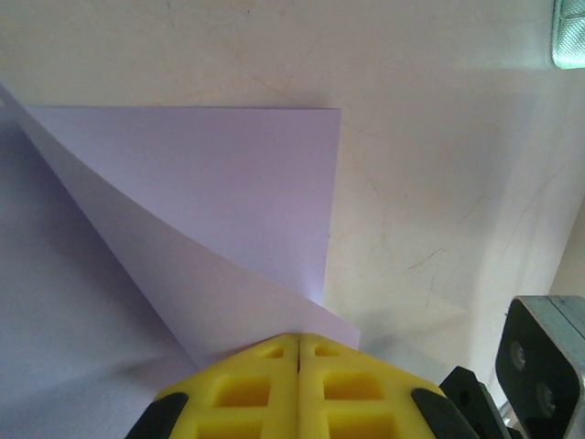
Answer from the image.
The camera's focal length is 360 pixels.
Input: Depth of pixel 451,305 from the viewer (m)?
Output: About 0.250 m.
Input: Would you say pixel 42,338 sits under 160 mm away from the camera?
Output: Yes.
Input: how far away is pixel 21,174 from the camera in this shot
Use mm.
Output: About 66 mm.
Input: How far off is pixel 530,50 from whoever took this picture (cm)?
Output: About 22.2 cm.
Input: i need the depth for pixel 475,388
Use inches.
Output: About 6.4 in.
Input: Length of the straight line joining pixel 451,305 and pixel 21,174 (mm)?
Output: About 254 mm.
